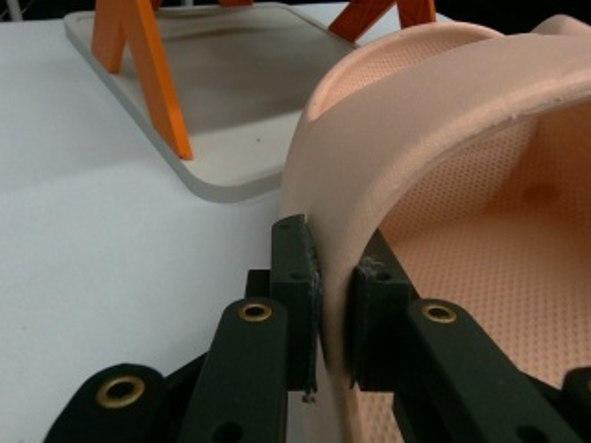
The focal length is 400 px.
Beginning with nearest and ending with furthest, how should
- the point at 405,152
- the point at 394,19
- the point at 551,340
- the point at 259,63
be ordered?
1. the point at 405,152
2. the point at 551,340
3. the point at 259,63
4. the point at 394,19

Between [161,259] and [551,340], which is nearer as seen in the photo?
[551,340]

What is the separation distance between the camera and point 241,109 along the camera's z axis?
26.2cm

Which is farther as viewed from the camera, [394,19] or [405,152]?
[394,19]

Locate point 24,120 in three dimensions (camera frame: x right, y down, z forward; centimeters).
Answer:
(-16.2, -6.0, 23.2)

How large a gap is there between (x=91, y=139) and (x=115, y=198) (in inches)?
2.21

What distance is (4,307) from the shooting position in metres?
0.147

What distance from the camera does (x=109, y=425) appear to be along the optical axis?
0.166ft

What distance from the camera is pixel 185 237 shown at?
7.41 inches

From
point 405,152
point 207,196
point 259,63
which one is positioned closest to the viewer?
point 405,152

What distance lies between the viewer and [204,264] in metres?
0.178

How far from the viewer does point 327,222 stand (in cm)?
9.3

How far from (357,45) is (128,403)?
395mm

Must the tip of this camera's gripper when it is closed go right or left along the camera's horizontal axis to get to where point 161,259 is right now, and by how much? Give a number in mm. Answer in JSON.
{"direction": "left", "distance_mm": 67}

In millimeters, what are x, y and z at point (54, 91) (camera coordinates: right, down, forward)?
(-161, -87, 261)

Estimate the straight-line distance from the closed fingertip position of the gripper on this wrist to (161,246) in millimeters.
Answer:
97

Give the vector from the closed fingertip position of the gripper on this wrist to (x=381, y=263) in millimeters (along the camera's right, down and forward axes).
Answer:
(10, 2, -31)

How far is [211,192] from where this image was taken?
20.6cm

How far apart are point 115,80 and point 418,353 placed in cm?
26.3

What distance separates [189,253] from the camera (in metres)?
0.181

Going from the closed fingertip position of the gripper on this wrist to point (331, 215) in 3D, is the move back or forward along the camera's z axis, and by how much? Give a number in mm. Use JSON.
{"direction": "back", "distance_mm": 21}

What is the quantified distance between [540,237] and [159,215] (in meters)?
0.180

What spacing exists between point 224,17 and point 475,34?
0.274m

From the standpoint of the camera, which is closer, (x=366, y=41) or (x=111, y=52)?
(x=111, y=52)

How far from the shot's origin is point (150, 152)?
0.231m

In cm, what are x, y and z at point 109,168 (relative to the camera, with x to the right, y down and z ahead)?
(-10.1, -2.9, 21.4)
